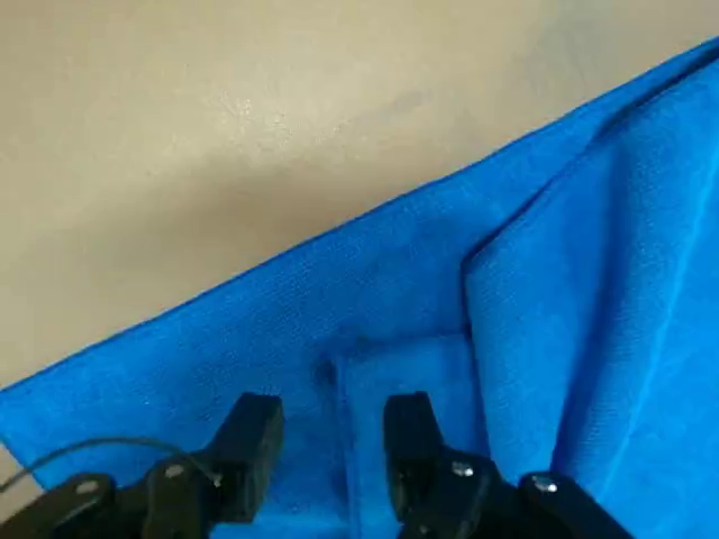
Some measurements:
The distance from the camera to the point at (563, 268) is 20 centimetres.
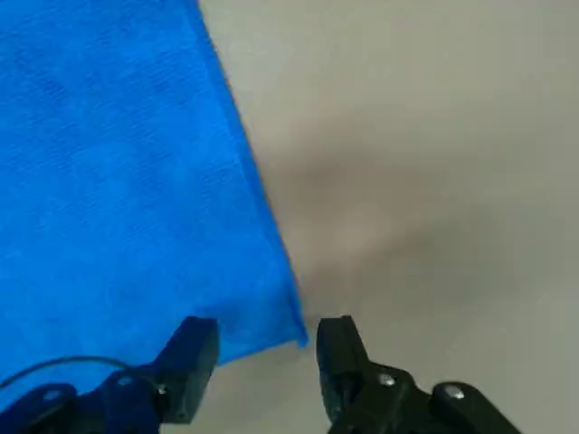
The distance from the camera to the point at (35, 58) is 15 centimetres.
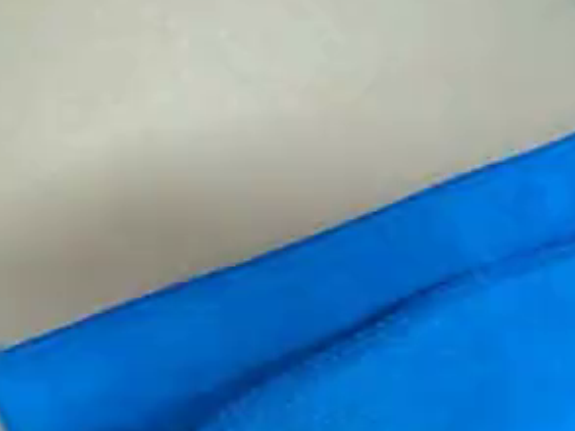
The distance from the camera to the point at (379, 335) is 21 centimetres.
